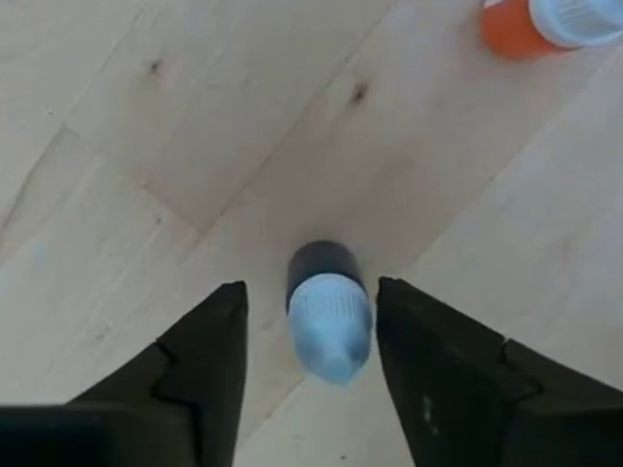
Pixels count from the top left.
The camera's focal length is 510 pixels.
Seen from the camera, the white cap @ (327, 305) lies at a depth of 97 millimetres.
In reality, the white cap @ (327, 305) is 15 millimetres wide.
